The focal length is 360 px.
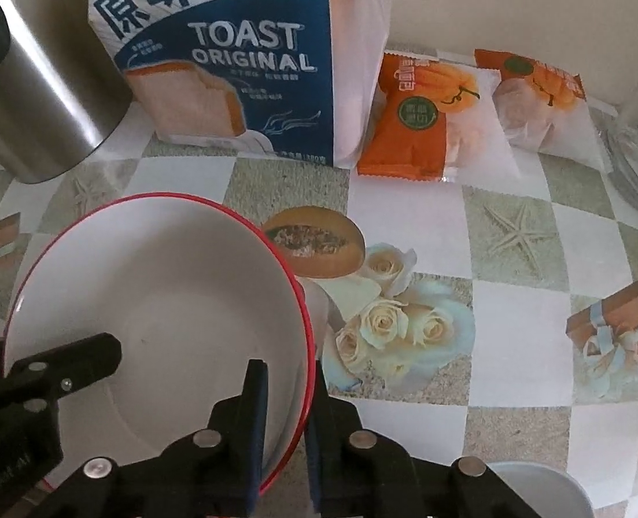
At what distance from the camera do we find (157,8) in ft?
0.35

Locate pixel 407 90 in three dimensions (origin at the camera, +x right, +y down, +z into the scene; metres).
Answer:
(0.050, -0.091, 0.174)

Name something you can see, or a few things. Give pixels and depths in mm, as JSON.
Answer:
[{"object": "steel kettle", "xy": [24, 65], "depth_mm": 131}, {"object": "red-rimmed bowl", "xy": [169, 298], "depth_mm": 153}, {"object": "checkered tablecloth", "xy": [533, 348], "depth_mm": 154}]

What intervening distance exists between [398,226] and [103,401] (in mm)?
168

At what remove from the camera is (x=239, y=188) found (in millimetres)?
190

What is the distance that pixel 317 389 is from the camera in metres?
0.10

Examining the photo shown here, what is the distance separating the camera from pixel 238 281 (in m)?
0.13

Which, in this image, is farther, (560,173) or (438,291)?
(560,173)

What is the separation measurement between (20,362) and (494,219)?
0.23 metres

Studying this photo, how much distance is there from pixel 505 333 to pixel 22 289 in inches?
8.45

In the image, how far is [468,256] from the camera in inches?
6.85

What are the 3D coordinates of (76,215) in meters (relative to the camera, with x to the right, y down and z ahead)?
(-0.151, -0.029, 0.184)

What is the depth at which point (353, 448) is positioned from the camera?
74 mm

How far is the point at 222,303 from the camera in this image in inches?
5.83

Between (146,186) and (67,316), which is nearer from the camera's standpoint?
(67,316)

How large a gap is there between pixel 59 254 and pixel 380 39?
176mm

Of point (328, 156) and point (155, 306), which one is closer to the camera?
point (155, 306)

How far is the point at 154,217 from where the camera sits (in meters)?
0.12
